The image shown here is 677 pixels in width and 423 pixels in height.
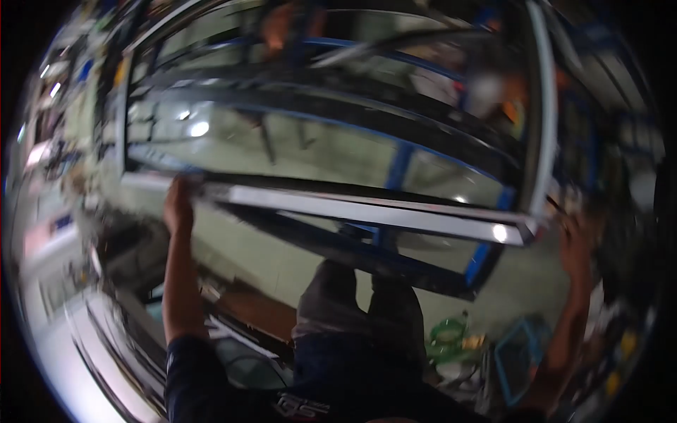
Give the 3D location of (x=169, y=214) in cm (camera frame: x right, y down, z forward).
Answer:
(-42.0, 0.3, 41.4)

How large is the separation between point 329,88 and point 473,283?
55.7 cm

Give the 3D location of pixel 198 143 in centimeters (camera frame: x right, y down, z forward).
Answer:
(-143.5, -70.9, 178.8)

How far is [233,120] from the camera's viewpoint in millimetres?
1221

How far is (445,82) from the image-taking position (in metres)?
0.830

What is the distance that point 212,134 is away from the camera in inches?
60.43

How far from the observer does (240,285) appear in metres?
1.690

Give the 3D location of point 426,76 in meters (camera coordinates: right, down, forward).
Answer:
(0.444, -0.700, 0.889)

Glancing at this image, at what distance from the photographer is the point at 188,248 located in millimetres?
399

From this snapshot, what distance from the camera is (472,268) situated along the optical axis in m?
0.455

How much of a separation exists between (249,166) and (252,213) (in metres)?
0.776

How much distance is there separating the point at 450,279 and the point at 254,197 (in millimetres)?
490

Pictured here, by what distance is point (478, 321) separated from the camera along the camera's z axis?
51.53 inches

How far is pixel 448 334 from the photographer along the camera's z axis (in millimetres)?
1378

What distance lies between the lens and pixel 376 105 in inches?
14.32

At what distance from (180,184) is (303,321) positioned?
0.505 metres

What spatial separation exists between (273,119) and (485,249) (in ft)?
3.966
